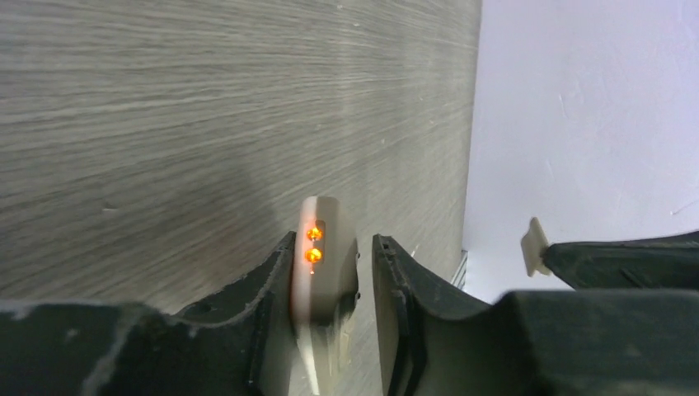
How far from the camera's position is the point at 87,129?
10.2 cm

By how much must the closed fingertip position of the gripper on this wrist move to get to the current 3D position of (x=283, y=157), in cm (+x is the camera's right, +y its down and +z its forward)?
(-3.1, -3.9, 3.2)

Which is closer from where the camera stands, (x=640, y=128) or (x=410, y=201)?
(x=410, y=201)

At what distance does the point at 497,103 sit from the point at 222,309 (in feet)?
2.099

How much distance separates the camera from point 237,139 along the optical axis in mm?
153

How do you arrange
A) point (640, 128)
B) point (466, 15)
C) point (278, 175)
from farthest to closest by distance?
point (640, 128)
point (466, 15)
point (278, 175)

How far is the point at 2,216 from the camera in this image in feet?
0.291

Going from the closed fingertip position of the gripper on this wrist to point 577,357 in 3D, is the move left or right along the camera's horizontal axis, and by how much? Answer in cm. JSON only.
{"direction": "right", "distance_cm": 2.4}

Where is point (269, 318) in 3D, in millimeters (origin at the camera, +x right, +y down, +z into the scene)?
(-20, 29, 86)

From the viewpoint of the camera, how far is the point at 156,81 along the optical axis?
0.387 ft

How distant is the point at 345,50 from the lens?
0.723 ft

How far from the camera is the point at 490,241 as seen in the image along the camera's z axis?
2.282 feet

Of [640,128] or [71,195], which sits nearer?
[71,195]

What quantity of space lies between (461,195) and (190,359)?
59.3cm

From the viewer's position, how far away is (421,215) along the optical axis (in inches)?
16.26

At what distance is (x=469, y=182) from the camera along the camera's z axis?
67.3 cm

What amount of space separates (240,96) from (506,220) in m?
0.625

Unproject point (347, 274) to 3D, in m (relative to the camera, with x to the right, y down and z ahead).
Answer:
(-0.001, 0.027, 0.127)

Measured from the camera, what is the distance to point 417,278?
9.5 centimetres

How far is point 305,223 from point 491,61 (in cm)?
58.8

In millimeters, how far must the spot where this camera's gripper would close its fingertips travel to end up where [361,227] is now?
125

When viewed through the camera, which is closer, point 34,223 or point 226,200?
point 34,223

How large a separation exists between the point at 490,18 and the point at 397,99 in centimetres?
39.5

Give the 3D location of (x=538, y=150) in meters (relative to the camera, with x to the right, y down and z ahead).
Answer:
(0.324, -0.083, 0.606)

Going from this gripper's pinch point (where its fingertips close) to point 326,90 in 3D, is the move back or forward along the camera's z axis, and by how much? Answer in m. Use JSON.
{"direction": "forward", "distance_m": 0.057}

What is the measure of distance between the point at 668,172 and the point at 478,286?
371 mm

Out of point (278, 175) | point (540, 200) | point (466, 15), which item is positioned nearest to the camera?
point (278, 175)
